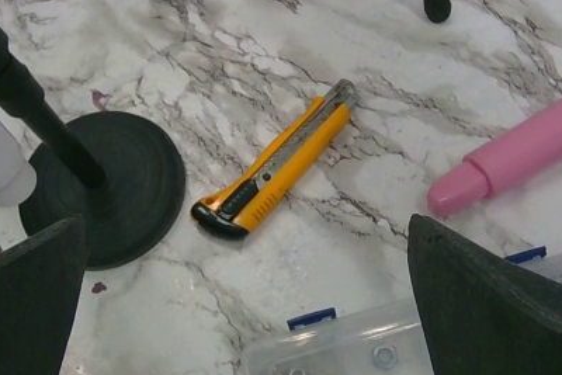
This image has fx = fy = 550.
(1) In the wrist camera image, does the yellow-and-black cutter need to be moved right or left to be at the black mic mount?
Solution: Left
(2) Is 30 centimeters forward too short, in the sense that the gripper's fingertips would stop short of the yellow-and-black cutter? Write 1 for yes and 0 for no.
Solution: 0
